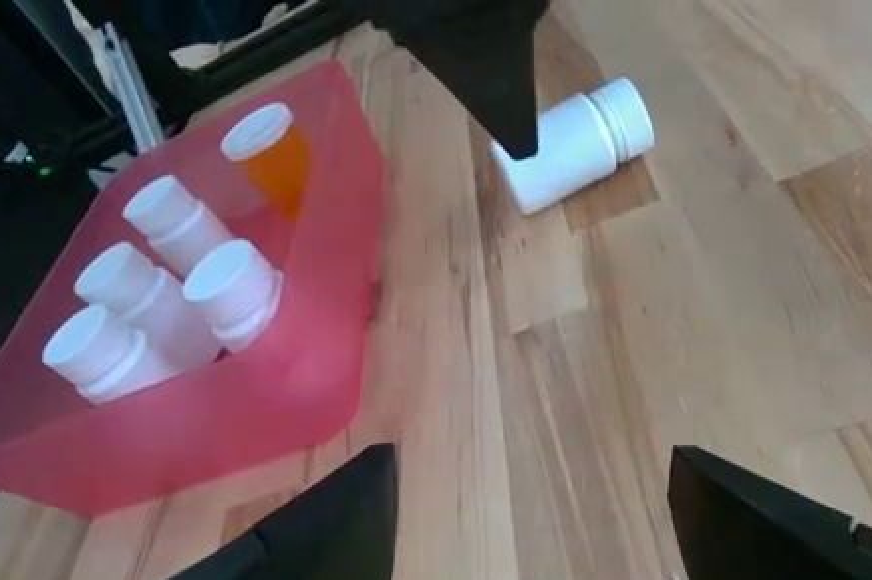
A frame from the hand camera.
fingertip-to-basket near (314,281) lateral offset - Left by 8.3 cm.
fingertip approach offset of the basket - 17.4 cm.
